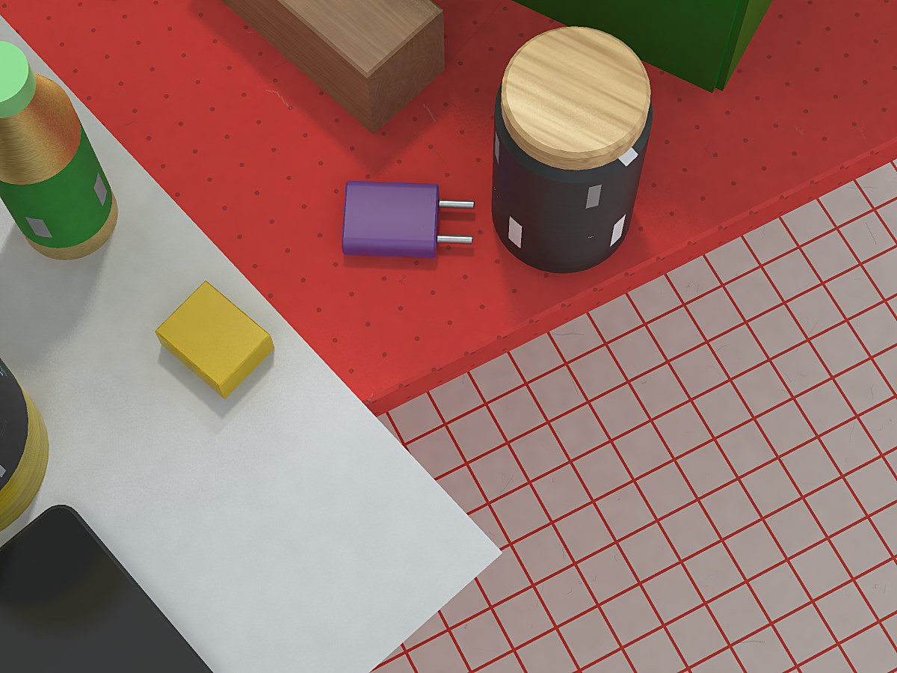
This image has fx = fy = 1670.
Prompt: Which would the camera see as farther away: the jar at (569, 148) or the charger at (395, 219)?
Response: The charger.

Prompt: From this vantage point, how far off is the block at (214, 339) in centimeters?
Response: About 78.9 cm.

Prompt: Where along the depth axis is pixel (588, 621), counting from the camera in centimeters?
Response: About 145.4 cm.

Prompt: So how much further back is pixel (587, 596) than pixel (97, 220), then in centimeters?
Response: About 65.5 cm.

